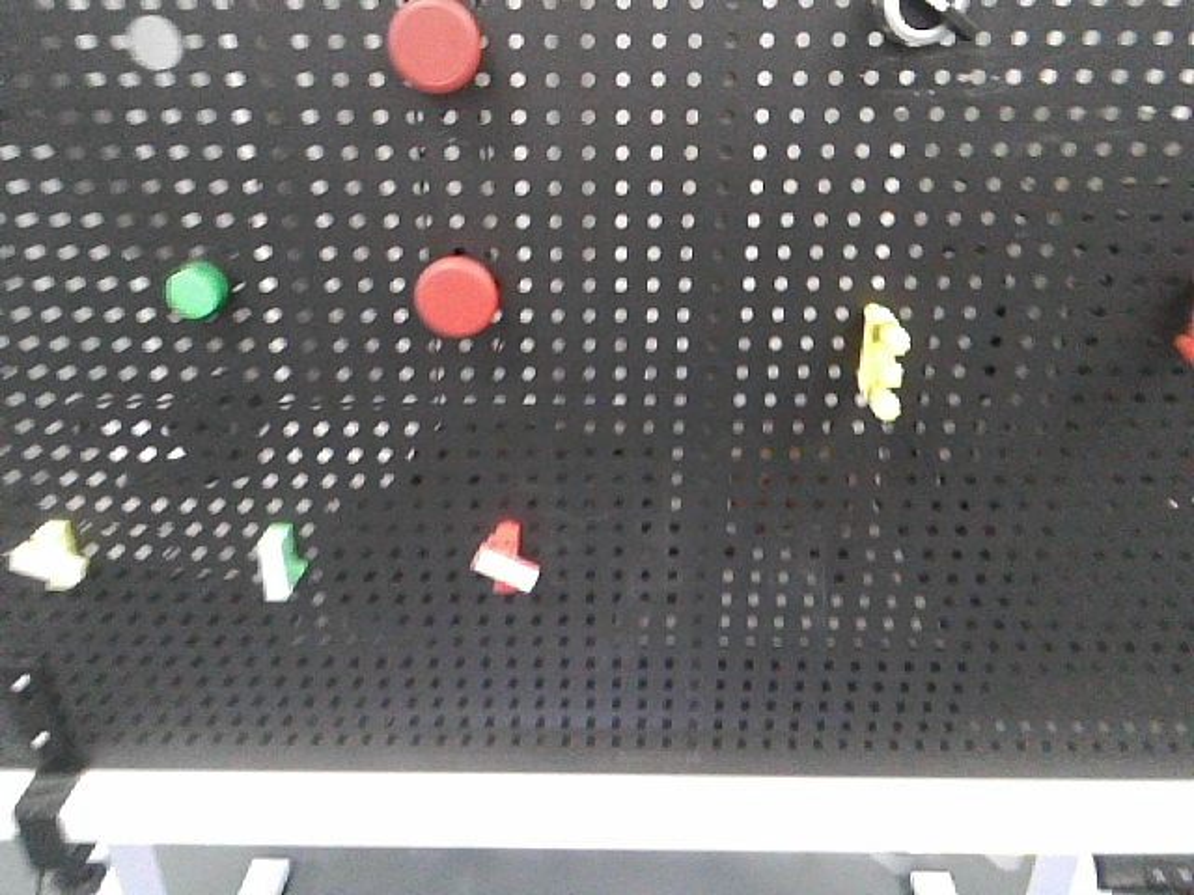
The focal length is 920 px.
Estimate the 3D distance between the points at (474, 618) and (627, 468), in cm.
13.3
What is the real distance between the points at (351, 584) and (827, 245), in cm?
32.4
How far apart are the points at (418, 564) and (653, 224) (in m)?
0.233
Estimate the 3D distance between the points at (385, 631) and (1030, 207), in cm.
41.7
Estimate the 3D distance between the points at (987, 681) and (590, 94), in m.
0.416
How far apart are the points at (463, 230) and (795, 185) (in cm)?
15.9
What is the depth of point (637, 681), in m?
0.564
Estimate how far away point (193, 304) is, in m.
0.450
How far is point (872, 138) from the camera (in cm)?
42.6
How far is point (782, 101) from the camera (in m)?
0.417
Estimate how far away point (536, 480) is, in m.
0.505
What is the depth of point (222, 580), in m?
0.539
